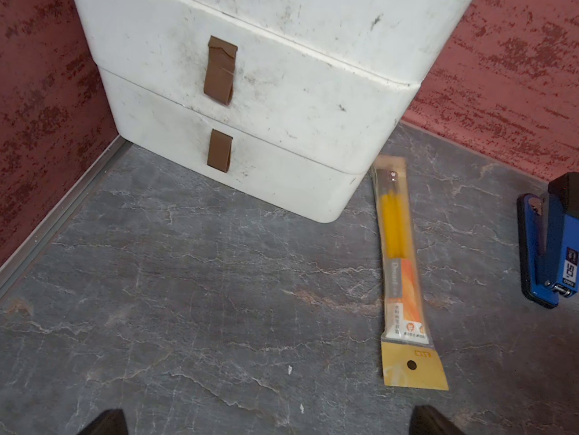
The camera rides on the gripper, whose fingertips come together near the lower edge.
hand lateral shift for the blue stapler at (x=554, y=214): right by 33 cm
hand lateral shift for the narrow orange-yellow packet at (x=413, y=368): right by 13 cm
fingertips to the blue stapler at (x=554, y=214) along approach axis: 26 cm
fingertips to the narrow orange-yellow packet at (x=413, y=368) along approach axis: 12 cm
